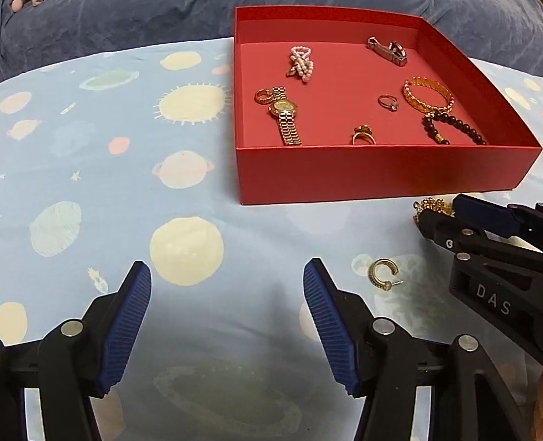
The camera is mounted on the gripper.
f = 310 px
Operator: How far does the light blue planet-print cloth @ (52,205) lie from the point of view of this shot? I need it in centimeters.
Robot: Approx. 19.0 centimeters.
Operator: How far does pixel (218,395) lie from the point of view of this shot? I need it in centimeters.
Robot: Approx. 13.3 centimeters.
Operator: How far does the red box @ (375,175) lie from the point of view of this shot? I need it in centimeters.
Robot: Approx. 18.0 centimeters.
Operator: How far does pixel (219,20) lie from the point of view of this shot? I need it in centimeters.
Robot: Approx. 66.9 centimeters.
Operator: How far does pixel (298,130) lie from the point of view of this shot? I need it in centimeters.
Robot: Approx. 23.5 centimeters.
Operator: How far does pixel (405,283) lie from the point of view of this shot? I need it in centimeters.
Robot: Approx. 16.8 centimeters.
